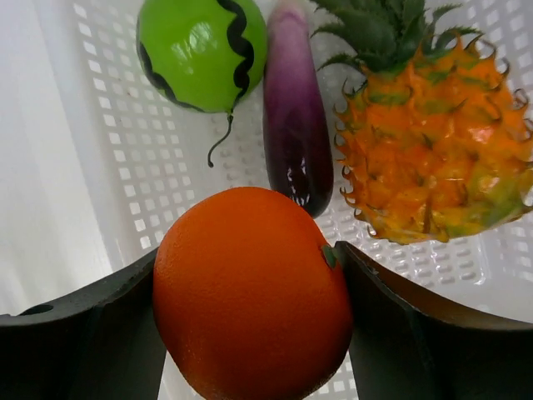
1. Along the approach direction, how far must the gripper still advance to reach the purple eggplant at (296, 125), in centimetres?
9.1 cm
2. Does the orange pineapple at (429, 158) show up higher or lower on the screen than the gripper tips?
Higher
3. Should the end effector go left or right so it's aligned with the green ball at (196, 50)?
Left
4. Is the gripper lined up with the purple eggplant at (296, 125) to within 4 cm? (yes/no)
Yes
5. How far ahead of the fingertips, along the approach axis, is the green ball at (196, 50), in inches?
4.0 in
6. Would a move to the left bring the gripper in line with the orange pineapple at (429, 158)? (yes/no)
No
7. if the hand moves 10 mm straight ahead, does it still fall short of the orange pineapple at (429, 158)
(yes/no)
Yes
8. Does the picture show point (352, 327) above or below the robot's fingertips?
Below
